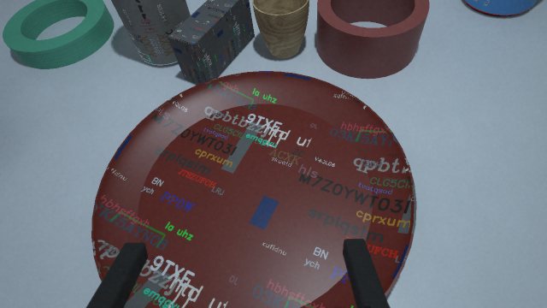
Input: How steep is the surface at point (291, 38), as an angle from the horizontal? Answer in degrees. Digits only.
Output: 79
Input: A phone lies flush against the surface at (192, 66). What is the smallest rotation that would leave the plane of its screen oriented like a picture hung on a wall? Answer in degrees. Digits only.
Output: 0
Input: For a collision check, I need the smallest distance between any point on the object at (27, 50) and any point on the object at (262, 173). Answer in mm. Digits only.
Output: 146
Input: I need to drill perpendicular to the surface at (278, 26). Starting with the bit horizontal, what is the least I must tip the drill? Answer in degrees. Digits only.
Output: 4
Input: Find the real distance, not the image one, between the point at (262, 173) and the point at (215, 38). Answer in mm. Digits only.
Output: 138
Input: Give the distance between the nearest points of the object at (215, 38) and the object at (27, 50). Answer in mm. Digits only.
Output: 125
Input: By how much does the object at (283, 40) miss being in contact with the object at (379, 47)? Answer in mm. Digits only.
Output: 8
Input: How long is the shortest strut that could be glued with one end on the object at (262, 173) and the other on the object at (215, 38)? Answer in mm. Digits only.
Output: 8
